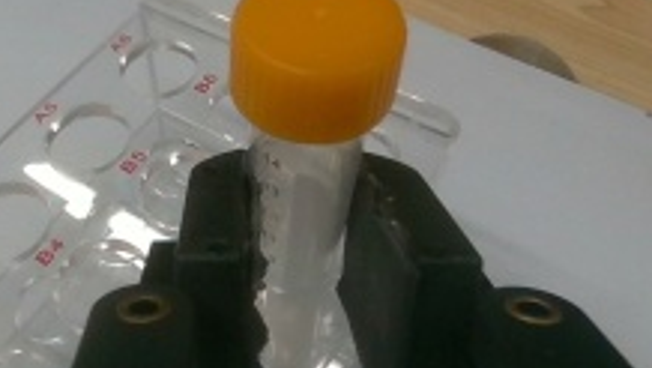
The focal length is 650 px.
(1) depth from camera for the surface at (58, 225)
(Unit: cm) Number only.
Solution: 11.6
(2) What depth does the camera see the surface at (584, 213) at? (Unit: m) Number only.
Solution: 0.217
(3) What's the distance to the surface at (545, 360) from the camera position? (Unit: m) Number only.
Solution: 0.066
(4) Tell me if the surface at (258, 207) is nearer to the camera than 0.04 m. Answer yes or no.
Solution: No.
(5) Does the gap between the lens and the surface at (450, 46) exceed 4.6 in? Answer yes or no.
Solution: Yes.
